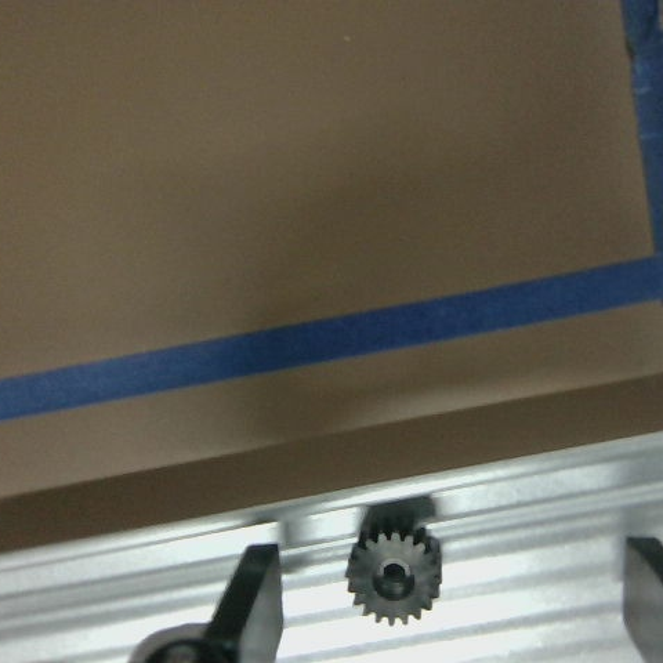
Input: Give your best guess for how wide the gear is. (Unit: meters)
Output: Approx. 0.02 metres
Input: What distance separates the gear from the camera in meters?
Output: Approx. 0.15 metres
